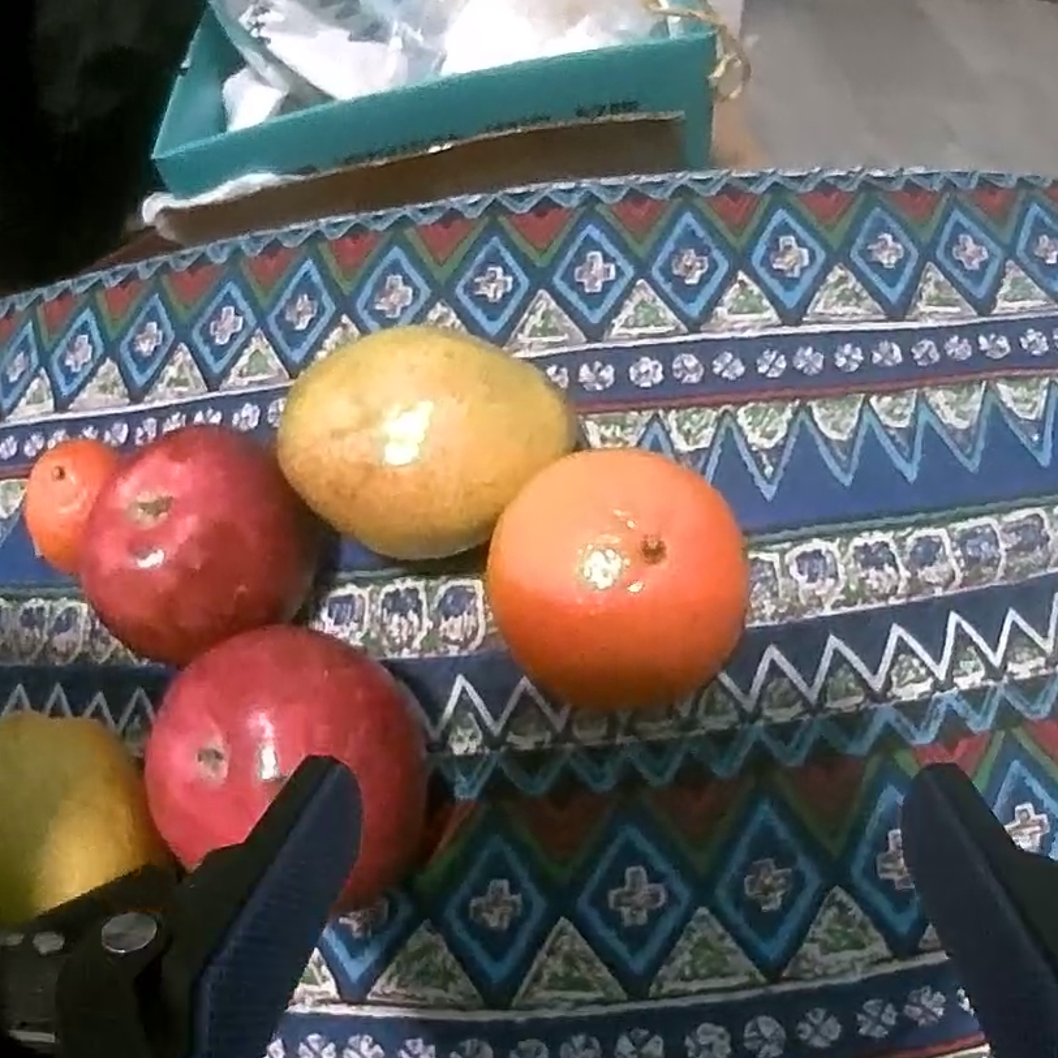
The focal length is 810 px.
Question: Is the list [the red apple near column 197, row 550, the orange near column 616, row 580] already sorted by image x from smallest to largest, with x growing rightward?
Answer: yes

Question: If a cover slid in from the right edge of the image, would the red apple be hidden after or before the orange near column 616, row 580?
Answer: after

